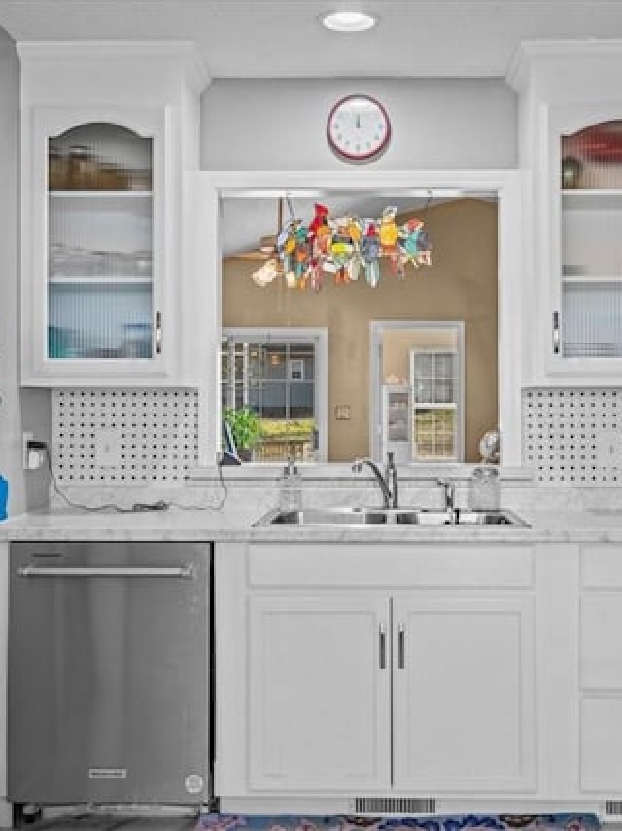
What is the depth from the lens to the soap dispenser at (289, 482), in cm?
341.6
